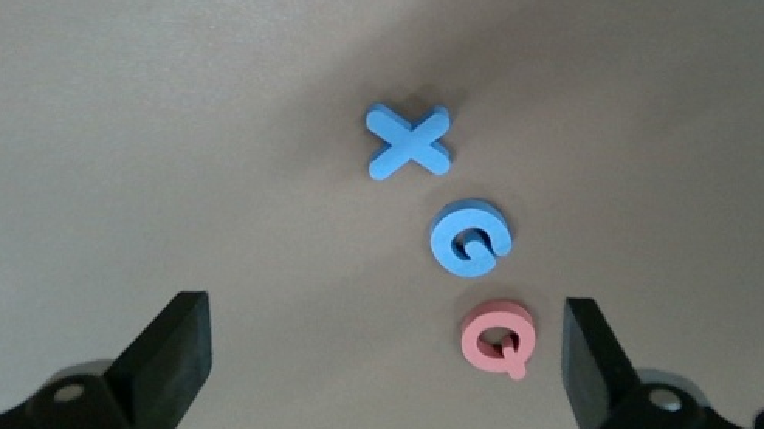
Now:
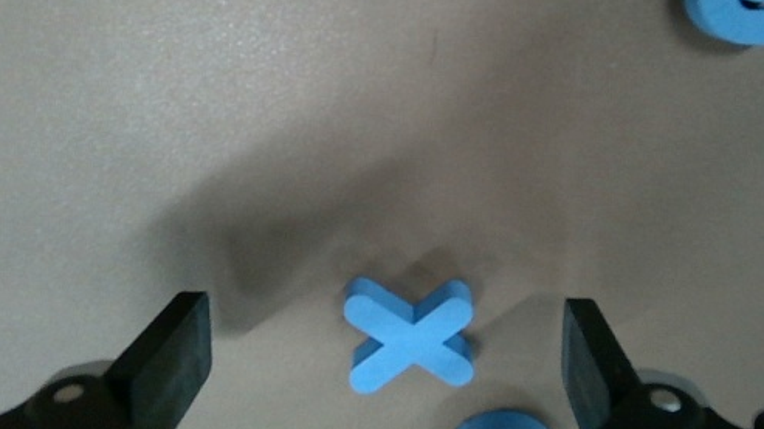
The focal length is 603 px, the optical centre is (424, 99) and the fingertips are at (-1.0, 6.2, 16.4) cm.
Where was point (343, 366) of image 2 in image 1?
[365, 162]
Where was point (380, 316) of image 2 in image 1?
[389, 126]
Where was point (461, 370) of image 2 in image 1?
[441, 164]
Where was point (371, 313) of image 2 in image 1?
[383, 123]
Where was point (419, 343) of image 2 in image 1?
[414, 144]
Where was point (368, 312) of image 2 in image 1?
[381, 122]
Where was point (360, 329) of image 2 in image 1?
[376, 134]
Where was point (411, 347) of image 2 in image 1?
[409, 147]
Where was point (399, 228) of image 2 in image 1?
[402, 70]
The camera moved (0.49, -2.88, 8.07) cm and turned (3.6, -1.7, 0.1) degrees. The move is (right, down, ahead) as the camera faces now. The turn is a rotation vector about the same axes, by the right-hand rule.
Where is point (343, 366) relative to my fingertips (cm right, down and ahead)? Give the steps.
Match in image 1: (365, 162)
Lens distortion: small
With the camera's turn undone = (365, 162) rotated by (-3.6, 1.7, -0.1) degrees = (383, 200)
Shift in y = 200 − 366 = -166 px
Pixels from centre = 200 − 99 = 101 px
Depth = (focal length × move down − pixels from centre × move ahead) / shift = (603 × (-2.88) − 101 × 8.07) / (-166) = (-1736.64 − 815.07) / (-166) = -2551.71 / (-166) = 15.4 cm
Right of the camera = (x − centre x) × depth / focal length = (343 − 424) × 15.4 / 603 = -2.1 cm
Down from the camera = (y − centre y) × depth / focal length = (366 − 99) × 15.4 / 603 = 6.8 cm
Offset = (right, down, depth) − fingertips = (-2.1, 6.8, 15.4) − (-1.0, 6.2, 16.4) = (-1.1, 0.6, -1.0) cm
Would the fingertips close on that exact spot? yes
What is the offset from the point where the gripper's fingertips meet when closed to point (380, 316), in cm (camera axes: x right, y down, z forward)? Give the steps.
Match in image 1: (389, 126)
Lens distortion: small
With the camera's turn undone = (389, 126) rotated by (-3.6, 1.7, -0.1) degrees = (407, 164)
Shift in y = 164 − 316 = -152 px
Pixels from centre = 164 − 99 = 65 px
Depth = (focal length × move down − pixels from centre × move ahead) / shift = (603 × (-2.88) − 65 × 8.07) / (-152) = (-1736.64 − 524.55) / (-152) = -2261.19 / (-152) = 14.9 cm
Right of the camera = (x − centre x) × depth / focal length = (380 − 424) × 14.9 / 603 = -1.1 cm
Down from the camera = (y − centre y) × depth / focal length = (316 − 99) × 14.9 / 603 = 5.4 cm
Offset = (right, down, depth) − fingertips = (-1.1, 5.4, 14.9) − (-1.0, 6.2, 16.4) = (-0.1, -0.8, -1.5) cm
Would the fingertips close on that exact spot? yes
